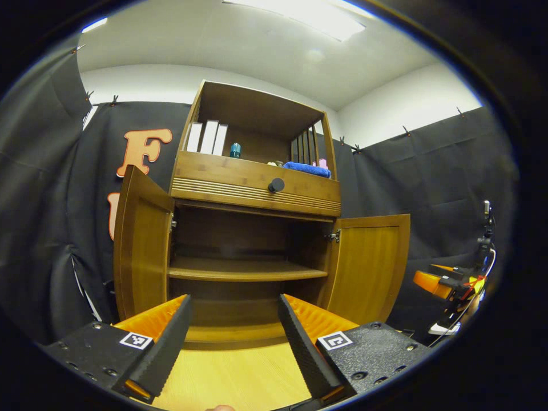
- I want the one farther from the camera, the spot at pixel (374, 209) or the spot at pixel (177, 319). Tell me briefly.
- the spot at pixel (374, 209)
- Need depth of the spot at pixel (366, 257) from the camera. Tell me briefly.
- Somewhere near 19.4 inches.
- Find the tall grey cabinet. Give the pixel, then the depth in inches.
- The camera can't see the tall grey cabinet from here.
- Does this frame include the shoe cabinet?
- Yep.
